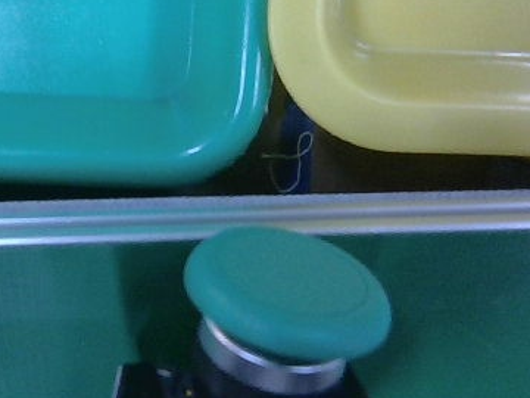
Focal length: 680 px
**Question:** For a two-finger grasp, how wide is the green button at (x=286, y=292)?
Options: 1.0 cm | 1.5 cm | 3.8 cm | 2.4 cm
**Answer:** 3.8 cm

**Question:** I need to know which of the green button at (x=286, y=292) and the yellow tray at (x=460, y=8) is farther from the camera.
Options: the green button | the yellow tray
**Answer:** the yellow tray

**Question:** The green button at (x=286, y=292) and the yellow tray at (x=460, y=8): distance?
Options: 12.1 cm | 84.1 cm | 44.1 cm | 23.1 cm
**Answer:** 12.1 cm

